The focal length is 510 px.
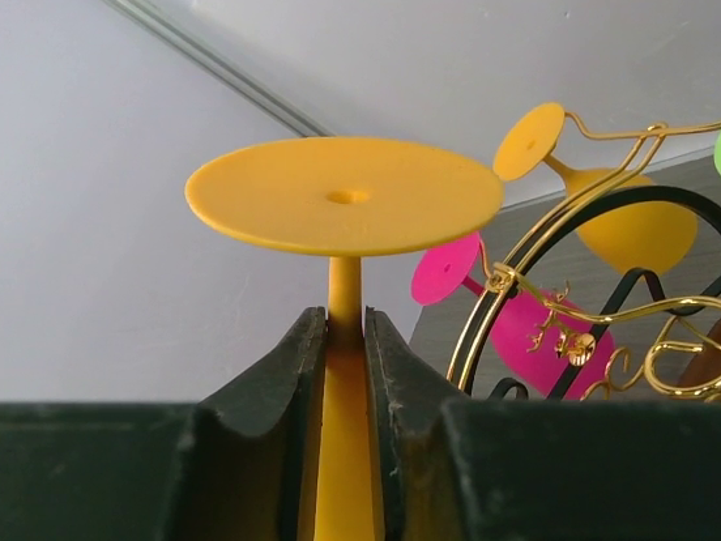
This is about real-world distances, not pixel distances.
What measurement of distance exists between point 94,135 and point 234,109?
227 millimetres

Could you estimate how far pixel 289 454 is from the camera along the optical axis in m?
0.066

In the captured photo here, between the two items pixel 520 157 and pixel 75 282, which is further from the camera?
pixel 75 282

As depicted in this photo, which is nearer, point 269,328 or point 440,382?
point 440,382

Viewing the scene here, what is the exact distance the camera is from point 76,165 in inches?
29.38

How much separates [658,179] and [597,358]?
0.337m

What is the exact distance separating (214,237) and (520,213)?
1.645 ft

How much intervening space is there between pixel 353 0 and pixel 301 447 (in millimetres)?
667

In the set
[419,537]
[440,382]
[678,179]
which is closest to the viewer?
[419,537]

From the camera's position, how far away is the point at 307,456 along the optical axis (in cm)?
8.7

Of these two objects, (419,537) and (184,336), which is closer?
(419,537)

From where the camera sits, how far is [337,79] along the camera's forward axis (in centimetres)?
78.5

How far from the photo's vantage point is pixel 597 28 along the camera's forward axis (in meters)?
0.535

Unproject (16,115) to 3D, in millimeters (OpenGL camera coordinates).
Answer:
(-493, 222, -715)

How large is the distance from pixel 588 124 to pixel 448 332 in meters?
0.372

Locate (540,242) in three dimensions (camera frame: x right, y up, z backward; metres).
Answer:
(0.105, 0.016, -0.300)

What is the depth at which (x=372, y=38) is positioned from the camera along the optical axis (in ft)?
2.229

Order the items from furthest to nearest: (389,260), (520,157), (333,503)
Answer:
(389,260)
(520,157)
(333,503)

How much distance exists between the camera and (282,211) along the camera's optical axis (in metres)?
0.116

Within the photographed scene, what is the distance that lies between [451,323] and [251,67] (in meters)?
0.539

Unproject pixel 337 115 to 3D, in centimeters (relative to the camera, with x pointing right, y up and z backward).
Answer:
(-3.9, 26.5, -87.1)

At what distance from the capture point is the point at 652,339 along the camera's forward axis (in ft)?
1.744

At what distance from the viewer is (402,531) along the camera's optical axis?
66 millimetres
